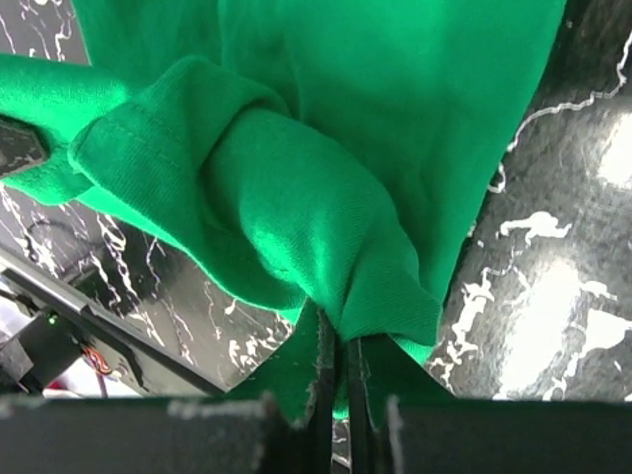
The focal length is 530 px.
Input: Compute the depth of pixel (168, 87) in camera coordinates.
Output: 14 cm.
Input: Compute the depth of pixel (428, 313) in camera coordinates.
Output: 12 cm.
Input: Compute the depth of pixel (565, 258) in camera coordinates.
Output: 17 cm.
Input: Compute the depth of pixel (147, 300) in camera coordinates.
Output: 43 cm.
